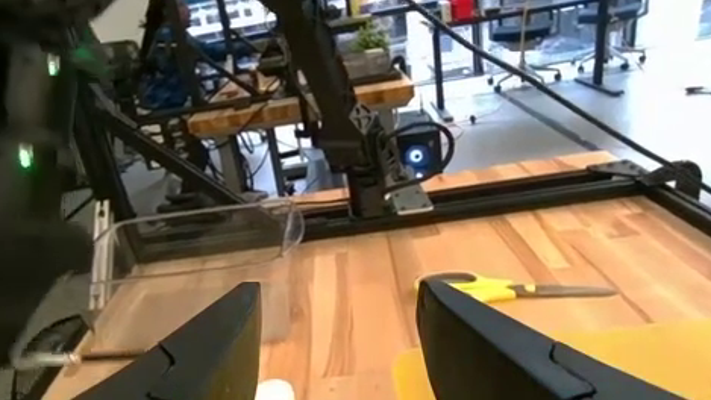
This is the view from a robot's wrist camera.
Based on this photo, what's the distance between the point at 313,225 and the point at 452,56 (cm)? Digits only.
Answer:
449.1
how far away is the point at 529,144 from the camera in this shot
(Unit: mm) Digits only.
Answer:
3409
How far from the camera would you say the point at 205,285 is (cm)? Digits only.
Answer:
47.7
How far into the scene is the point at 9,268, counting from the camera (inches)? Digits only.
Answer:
8.9
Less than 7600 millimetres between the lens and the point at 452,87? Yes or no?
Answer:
Yes.
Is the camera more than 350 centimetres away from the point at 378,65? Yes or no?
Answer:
No.
